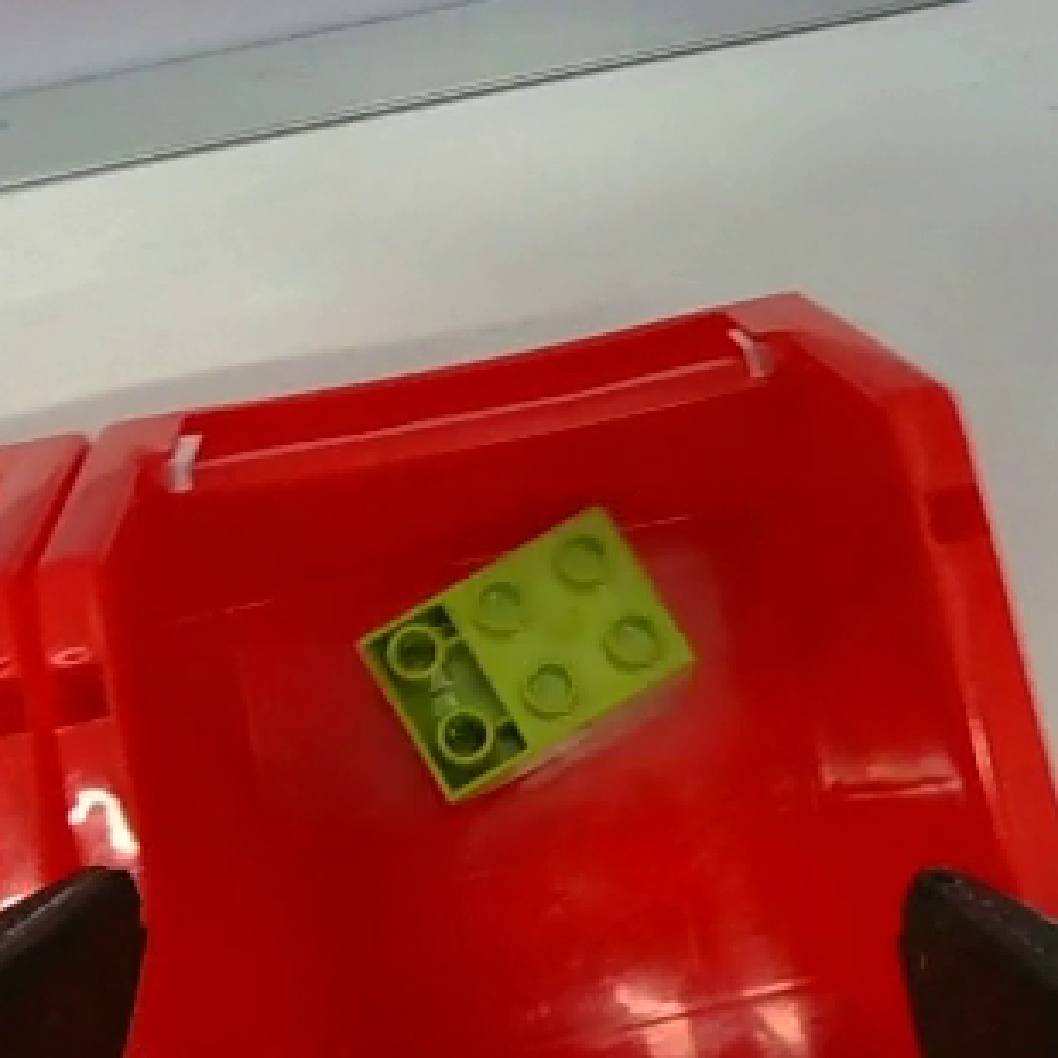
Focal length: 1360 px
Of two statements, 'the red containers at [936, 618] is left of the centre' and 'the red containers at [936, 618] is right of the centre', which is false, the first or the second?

The first.

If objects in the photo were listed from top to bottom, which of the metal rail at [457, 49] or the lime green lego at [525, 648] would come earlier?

The metal rail.

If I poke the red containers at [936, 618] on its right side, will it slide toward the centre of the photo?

Yes.

